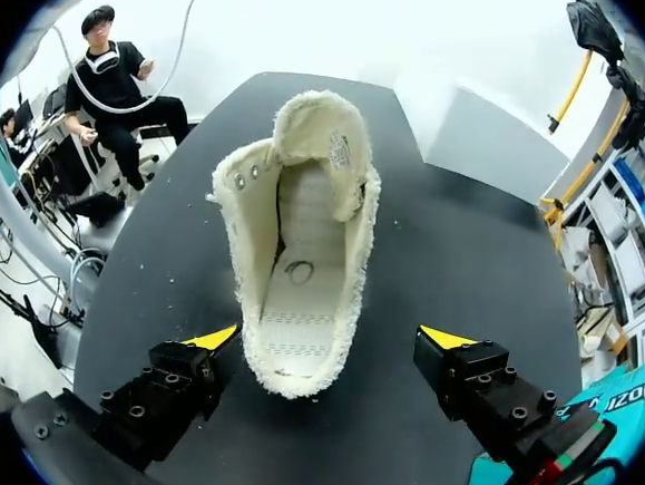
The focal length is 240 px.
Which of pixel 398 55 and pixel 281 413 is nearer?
pixel 281 413

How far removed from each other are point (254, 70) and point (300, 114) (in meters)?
1.566

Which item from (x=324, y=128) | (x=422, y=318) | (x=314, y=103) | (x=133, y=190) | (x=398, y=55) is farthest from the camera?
(x=133, y=190)

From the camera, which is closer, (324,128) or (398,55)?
(324,128)

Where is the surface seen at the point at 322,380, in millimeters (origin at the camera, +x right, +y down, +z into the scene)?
(-1, 78, 117)

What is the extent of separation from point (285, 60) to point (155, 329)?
1.576m

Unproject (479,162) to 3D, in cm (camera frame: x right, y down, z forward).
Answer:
(25.3, -13.3, 30.4)

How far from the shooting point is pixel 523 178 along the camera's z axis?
11.83 inches

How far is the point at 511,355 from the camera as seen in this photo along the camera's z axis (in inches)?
6.66

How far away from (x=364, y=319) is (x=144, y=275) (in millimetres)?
211

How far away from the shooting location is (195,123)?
1.481 metres

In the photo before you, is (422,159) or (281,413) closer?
(281,413)

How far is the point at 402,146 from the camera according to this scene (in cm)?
34.7

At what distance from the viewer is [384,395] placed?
150 mm

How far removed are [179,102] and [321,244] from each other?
1362 millimetres

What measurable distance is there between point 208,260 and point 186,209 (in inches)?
3.01

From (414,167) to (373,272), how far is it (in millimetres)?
195

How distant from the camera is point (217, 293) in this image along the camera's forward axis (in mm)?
182

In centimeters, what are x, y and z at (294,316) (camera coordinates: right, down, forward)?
(-2.1, 5.5, 17.1)

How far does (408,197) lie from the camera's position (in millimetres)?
276

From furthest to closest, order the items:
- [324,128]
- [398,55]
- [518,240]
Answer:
[398,55] > [518,240] > [324,128]

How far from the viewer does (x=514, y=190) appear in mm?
327

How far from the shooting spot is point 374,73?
3.838 feet
